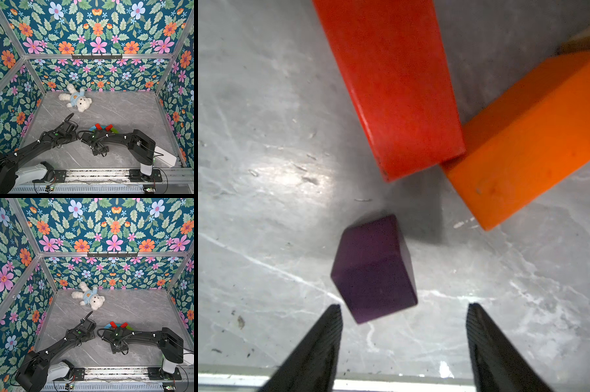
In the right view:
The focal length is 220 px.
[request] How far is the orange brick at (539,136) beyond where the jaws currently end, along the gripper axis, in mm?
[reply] 14 mm
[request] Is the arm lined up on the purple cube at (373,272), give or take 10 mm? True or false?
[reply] False
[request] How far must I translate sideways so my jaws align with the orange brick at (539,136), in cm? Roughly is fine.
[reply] 5 cm to the right
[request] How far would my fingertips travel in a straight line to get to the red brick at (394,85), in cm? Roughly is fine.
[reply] 9 cm
